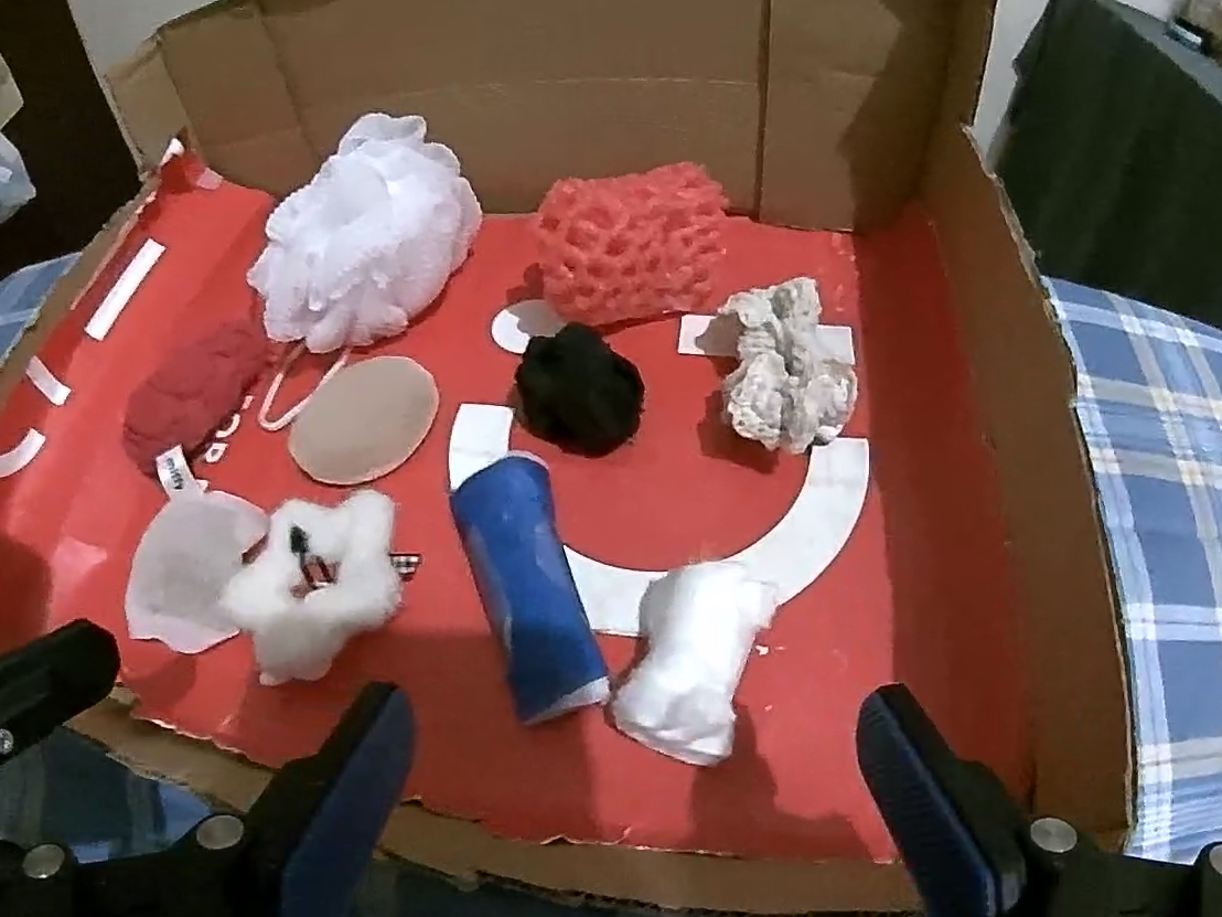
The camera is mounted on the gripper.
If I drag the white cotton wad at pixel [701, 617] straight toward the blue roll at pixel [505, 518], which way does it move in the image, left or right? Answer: left
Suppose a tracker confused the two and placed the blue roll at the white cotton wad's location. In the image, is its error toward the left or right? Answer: right
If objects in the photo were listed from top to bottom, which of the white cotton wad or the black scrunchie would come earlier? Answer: the black scrunchie
